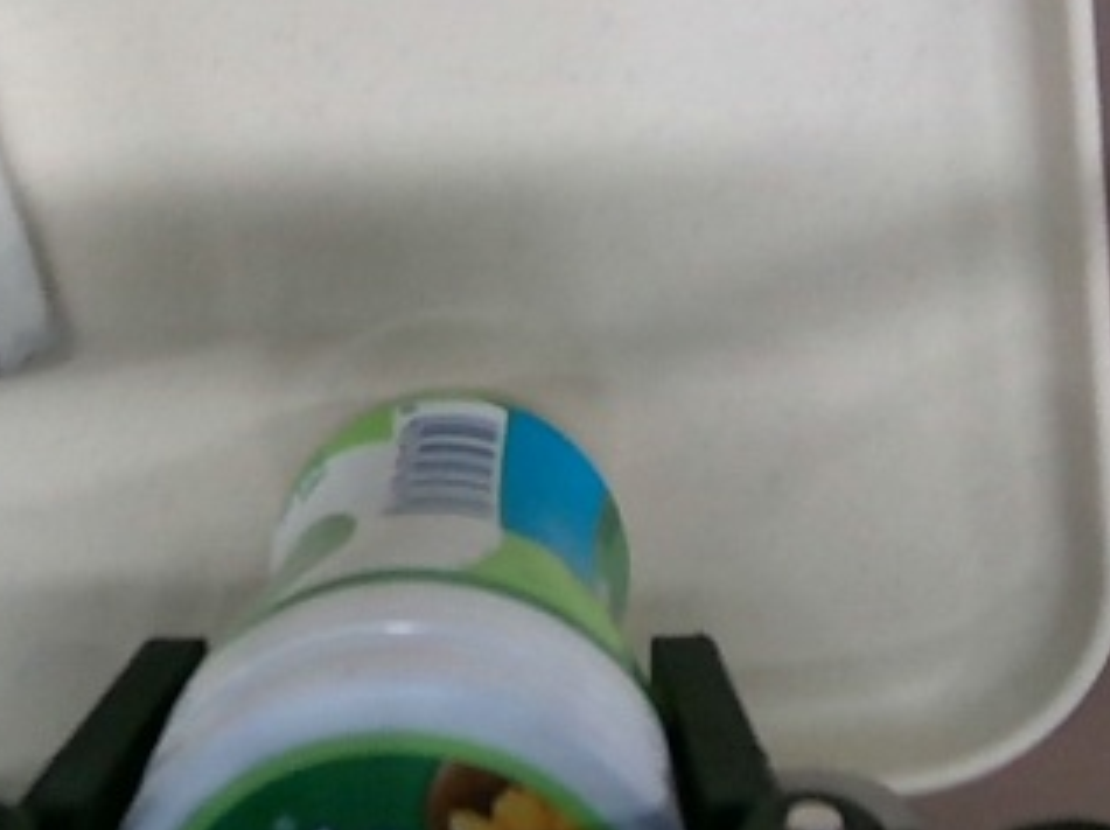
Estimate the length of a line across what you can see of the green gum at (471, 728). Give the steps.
True size: about 4.5 cm
Endpoints: (166, 728), (660, 728)
Size in pixels = 660 - 166 = 494 px
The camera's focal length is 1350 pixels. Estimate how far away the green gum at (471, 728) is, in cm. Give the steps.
Distance = focal length * true size / size in pixels = 1350 * 4.5 / 494 = 12.3 cm
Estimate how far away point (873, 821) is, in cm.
10.5
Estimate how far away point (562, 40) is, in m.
0.19
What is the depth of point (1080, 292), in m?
0.19
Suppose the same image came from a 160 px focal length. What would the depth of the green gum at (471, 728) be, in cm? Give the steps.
Distance = focal length * true size / size in pixels = 160 * 4.5 / 494 = 1.5 cm
